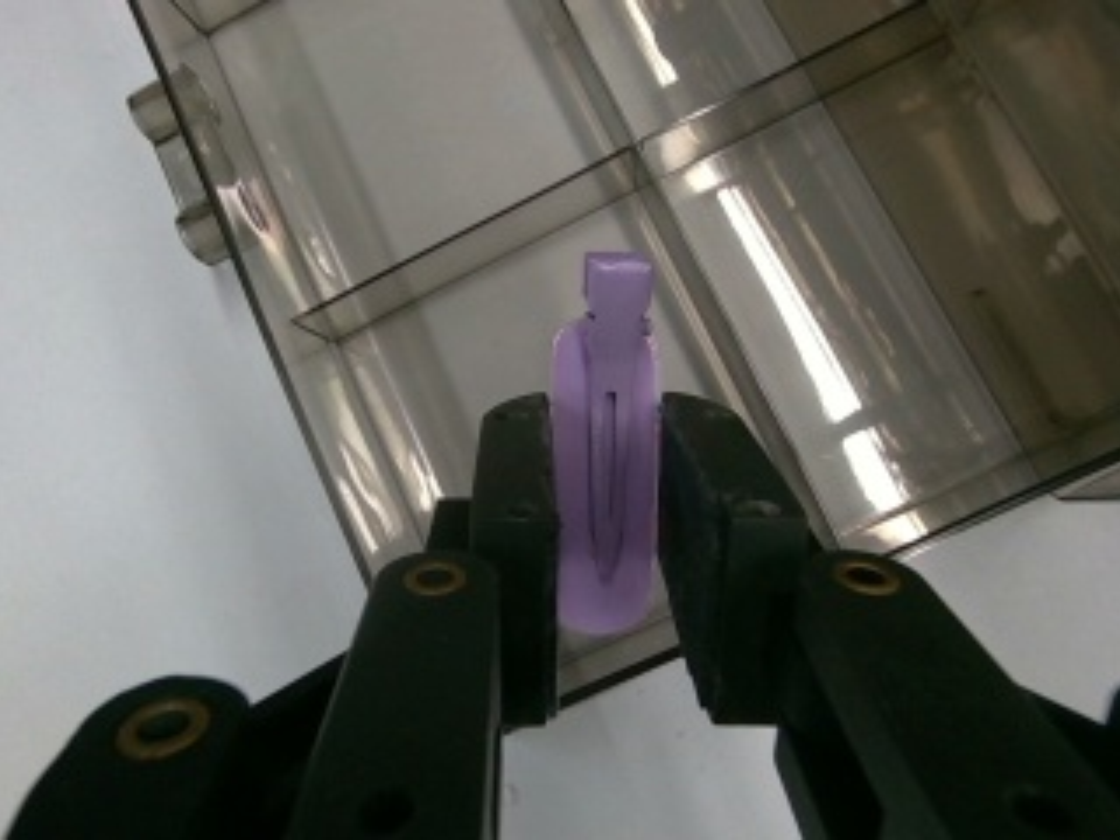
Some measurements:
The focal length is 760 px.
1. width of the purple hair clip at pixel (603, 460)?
1.2 cm.
